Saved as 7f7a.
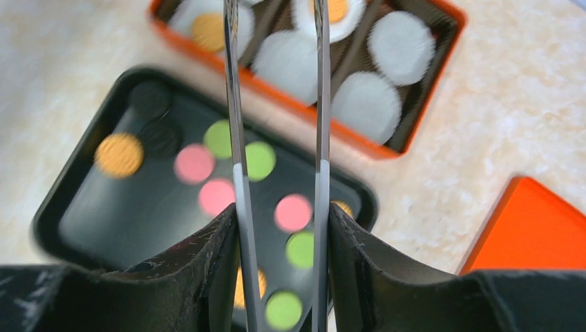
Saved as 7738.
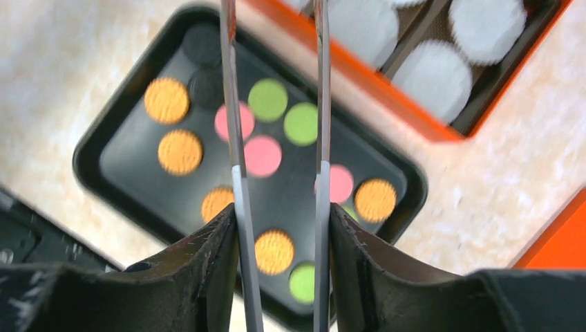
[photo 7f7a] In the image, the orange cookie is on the left.
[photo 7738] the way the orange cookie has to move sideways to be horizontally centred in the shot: right.
